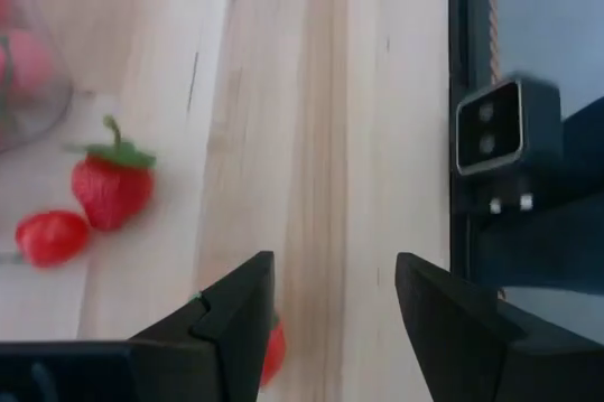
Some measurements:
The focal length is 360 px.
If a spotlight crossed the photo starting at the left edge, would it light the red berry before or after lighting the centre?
Before
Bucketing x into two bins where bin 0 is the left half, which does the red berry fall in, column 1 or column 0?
Column 0
